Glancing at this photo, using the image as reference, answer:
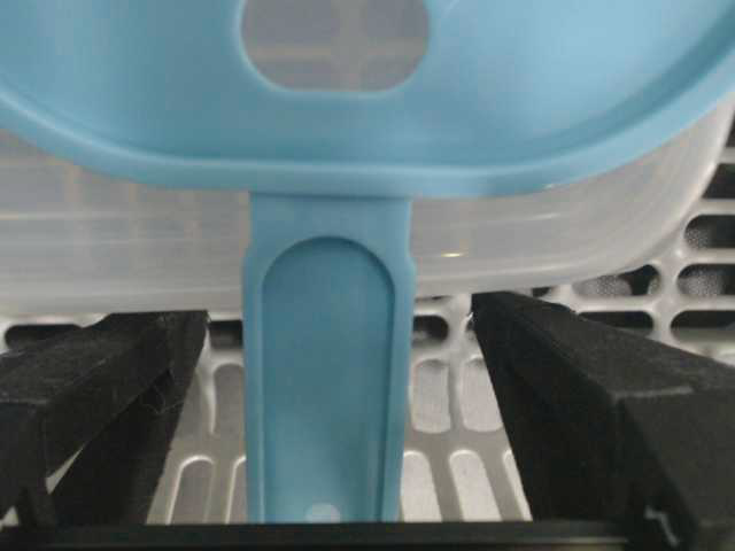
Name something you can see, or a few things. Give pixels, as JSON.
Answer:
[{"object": "clear lidded box", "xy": [115, 254]}]

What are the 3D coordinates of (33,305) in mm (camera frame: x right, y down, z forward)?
(-50, 6, 114)

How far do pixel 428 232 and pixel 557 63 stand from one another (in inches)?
1.19

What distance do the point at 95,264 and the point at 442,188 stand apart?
5.5 centimetres

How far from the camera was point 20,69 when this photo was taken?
0.096m

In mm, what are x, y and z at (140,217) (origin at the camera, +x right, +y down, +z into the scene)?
(-32, -8, 110)

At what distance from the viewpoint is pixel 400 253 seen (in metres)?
0.115

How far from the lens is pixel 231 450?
199 millimetres

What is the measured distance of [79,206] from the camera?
0.110 meters

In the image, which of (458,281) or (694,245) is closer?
(458,281)

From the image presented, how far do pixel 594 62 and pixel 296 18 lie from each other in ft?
0.125

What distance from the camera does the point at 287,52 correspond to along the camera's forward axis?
0.095 m

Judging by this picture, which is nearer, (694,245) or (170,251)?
(170,251)

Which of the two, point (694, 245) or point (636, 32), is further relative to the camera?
point (694, 245)

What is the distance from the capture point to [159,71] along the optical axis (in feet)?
0.313

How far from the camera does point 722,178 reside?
7.52 inches

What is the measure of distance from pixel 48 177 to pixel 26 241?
11 millimetres

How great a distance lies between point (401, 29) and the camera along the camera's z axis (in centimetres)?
9.3
